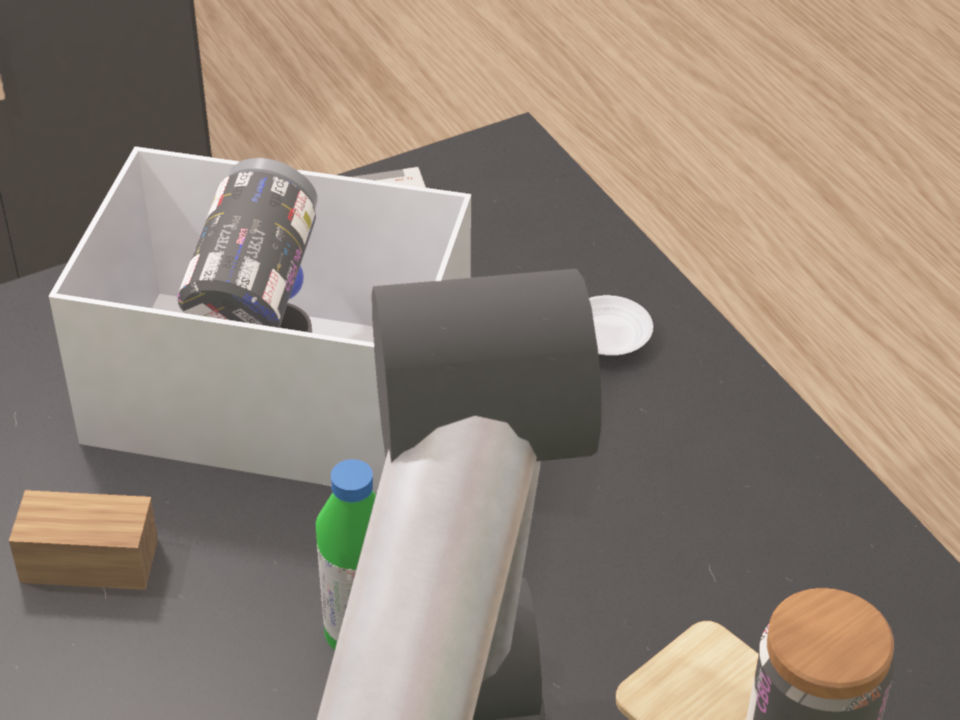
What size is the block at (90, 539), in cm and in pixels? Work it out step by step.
Actual span ≈ 11.4 cm
Opposite edges: (10, 536), (156, 543)
Apparent span = √((156 - 10)² + (543 - 536)²) = 146 px
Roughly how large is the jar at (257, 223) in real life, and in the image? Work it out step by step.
Actual span ≈ 14.3 cm
Opposite edges: (225, 319), (279, 162)
Apparent span = √((279 - 225)² + (319 - 162)²) = 166 px
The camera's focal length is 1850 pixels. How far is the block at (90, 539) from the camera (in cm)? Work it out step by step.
Depth = focal length × actual span / apparent span = 1850 × 11.4 / 146 = 144.5 cm
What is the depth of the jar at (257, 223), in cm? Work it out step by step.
Depth = focal length × actual span / apparent span = 1850 × 14.3 / 166 = 159.4 cm
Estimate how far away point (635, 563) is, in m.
1.502
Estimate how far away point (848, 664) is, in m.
1.045
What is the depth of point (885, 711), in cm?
139.9
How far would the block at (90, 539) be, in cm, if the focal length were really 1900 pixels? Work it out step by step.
Depth = focal length × actual span / apparent span = 1900 × 11.4 / 146 = 148.4 cm
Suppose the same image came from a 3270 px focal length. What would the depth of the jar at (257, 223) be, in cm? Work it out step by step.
Depth = focal length × actual span / apparent span = 3270 × 14.3 / 166 = 281.7 cm
